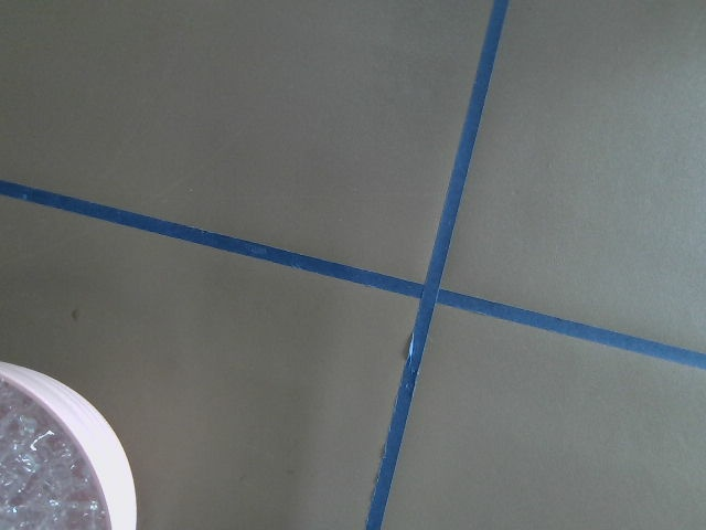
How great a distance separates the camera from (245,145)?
1.169 ft

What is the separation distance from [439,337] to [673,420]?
0.551 feet

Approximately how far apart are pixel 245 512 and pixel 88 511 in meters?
0.097

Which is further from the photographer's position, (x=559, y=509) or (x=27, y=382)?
(x=559, y=509)

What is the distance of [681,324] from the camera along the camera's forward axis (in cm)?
34.8

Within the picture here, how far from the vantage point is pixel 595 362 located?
347mm

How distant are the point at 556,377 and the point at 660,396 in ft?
0.235

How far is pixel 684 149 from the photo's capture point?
354 millimetres

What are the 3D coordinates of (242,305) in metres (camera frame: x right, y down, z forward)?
(-0.077, 0.029, 0.351)

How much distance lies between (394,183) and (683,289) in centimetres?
21.1

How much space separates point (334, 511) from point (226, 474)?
0.253 ft

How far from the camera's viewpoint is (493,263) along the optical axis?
351 mm

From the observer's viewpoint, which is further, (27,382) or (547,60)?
(547,60)

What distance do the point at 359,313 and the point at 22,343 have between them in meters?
0.233

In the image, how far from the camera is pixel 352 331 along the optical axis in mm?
349

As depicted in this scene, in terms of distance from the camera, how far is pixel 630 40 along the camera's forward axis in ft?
1.170

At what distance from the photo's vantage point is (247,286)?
13.84 inches

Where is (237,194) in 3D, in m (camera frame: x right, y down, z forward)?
(-0.081, -0.048, 0.355)

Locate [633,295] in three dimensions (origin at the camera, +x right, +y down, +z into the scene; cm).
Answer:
(19.1, 2.2, 34.9)

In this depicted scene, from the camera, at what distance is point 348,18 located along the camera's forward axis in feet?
1.181
